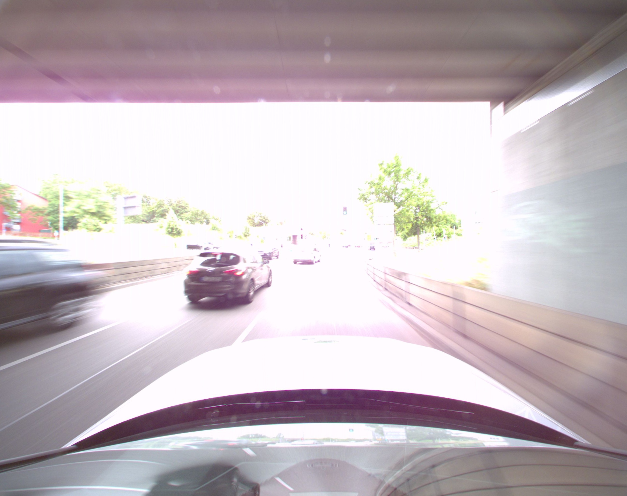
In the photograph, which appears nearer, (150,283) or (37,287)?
(37,287)

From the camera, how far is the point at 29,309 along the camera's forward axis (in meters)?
3.86

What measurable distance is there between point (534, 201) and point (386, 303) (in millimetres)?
3950

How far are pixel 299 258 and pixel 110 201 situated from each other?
15.0 m

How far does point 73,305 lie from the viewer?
460 cm

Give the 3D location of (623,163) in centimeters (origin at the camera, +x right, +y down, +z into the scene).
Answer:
(461, -124, 353)

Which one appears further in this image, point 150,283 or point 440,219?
point 440,219

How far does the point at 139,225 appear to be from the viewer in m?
59.4

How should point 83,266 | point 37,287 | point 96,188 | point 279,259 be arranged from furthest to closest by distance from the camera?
point 279,259 > point 96,188 > point 83,266 > point 37,287

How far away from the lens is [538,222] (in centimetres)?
489

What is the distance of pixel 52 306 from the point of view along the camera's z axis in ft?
13.9

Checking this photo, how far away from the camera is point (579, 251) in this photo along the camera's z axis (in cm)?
414

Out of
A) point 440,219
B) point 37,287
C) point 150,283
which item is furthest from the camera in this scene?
point 440,219

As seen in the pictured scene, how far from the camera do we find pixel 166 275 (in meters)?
11.5

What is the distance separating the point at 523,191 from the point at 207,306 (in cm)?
802

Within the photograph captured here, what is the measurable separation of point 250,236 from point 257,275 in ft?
201

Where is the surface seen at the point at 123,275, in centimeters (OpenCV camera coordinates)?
(-1522, 220, 1833)

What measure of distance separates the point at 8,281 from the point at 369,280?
968 cm

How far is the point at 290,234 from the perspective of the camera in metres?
73.4

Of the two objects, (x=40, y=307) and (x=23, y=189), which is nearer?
(x=40, y=307)

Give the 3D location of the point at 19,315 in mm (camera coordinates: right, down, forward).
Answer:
(-4758, 1088, 3741)

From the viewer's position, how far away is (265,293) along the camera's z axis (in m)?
7.84

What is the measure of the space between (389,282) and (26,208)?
88729mm
